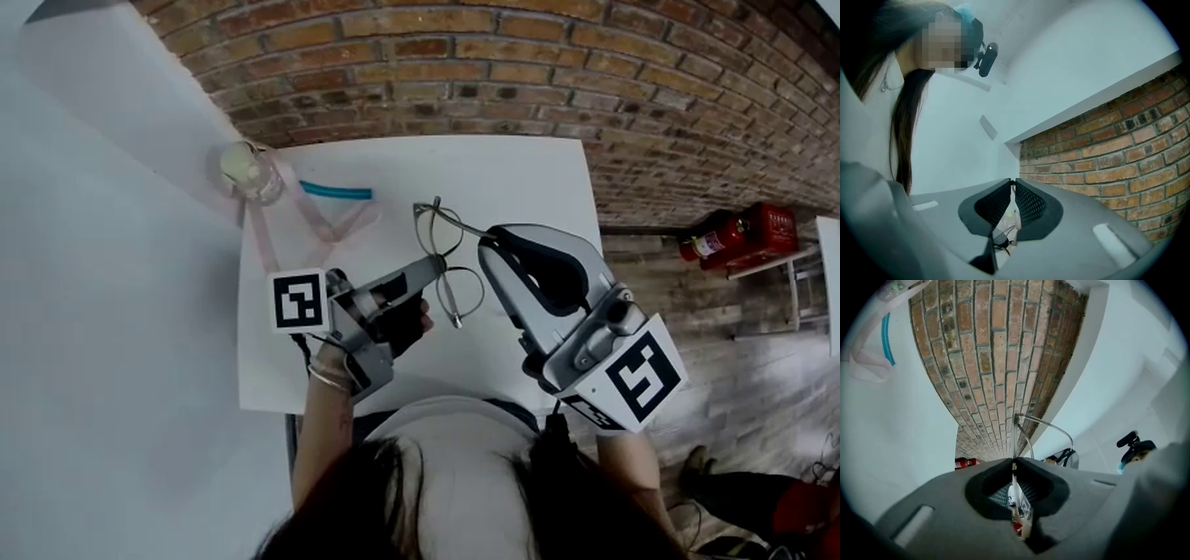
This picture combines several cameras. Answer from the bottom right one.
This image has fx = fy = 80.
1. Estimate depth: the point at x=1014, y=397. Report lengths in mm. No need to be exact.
497 mm.
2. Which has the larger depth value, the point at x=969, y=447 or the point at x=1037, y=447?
The point at x=1037, y=447.
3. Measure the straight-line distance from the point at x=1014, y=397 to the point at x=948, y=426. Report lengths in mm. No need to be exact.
435 mm.
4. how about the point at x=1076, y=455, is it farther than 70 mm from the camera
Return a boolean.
True
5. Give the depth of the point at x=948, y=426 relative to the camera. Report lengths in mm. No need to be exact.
400 mm.
